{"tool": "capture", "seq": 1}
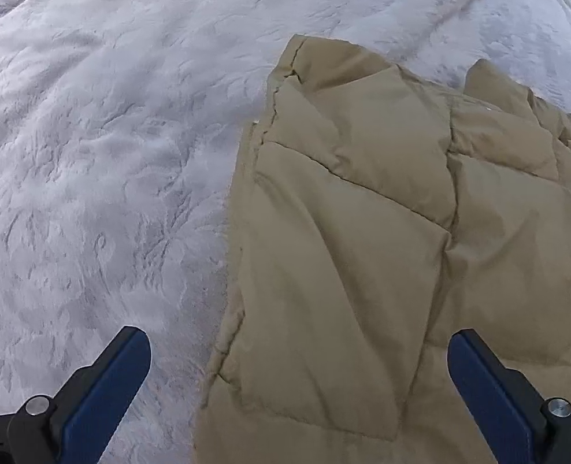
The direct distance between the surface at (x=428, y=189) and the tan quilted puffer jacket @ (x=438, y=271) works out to 4 centimetres.
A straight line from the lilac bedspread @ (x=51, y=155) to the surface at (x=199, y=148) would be 11 centimetres long.
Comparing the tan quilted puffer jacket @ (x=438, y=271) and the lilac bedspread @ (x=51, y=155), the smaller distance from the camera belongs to the tan quilted puffer jacket.
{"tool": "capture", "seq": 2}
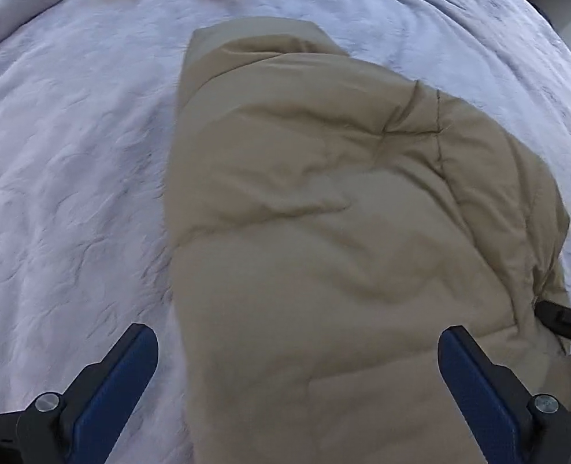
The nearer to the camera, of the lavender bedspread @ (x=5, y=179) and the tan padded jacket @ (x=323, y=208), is the tan padded jacket.
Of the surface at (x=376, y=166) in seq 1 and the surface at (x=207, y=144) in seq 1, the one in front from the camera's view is the surface at (x=376, y=166) in seq 1.
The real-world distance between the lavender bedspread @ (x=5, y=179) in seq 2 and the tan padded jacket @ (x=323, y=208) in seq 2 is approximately 30 centimetres.
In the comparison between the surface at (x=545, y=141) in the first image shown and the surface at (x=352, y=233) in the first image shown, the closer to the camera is the surface at (x=352, y=233) in the first image shown.
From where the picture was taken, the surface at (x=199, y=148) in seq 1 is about 24 centimetres away.
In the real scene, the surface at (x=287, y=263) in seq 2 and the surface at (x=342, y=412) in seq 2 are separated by 6 centimetres, point to point.
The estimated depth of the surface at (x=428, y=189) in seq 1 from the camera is 17 centimetres.
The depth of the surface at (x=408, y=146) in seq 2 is 18 centimetres.
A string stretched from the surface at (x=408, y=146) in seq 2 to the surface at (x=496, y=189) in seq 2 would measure 6 centimetres.
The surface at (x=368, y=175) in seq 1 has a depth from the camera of 16 centimetres.
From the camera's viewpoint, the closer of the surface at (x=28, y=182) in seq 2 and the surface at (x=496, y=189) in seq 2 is the surface at (x=496, y=189) in seq 2.
